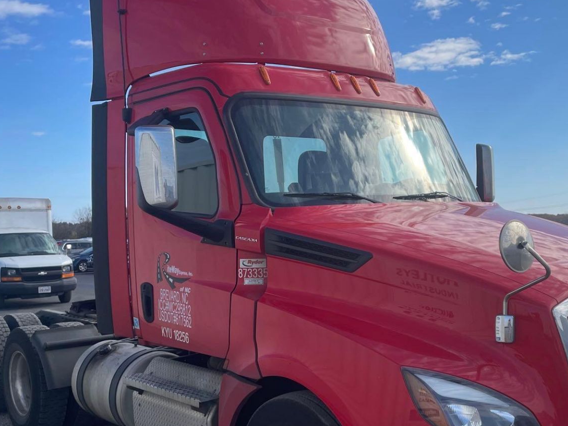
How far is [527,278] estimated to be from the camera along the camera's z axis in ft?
10.9

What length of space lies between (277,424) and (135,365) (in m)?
2.01

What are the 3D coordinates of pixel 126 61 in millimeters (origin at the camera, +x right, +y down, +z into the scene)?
(-1153, -1104, 5577)

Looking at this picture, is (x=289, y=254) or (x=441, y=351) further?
(x=289, y=254)

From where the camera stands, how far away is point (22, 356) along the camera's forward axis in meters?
7.09

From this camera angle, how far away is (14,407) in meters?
7.12

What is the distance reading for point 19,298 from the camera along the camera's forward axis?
21546 millimetres

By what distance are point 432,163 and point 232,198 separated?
1.48 m

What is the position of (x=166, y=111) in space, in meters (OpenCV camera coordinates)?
(-0.76, -0.66, 4.90)

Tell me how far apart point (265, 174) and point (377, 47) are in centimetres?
175

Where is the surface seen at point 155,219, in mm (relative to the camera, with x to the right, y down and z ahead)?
(-880, 46, 5108)

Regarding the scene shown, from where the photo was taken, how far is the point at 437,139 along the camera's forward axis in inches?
206

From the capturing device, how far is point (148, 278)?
525cm

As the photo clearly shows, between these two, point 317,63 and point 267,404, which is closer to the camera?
point 267,404

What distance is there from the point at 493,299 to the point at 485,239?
0.61m

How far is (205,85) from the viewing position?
4.67 meters

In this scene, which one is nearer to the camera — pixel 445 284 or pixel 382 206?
pixel 445 284

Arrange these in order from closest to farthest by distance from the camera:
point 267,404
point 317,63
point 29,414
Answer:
point 267,404 < point 317,63 < point 29,414

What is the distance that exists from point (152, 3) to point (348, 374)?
127 inches

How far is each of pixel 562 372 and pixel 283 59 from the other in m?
2.75

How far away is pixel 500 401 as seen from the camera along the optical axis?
3.12 meters

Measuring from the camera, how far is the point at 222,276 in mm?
4443

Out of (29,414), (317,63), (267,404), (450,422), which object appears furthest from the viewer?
(29,414)
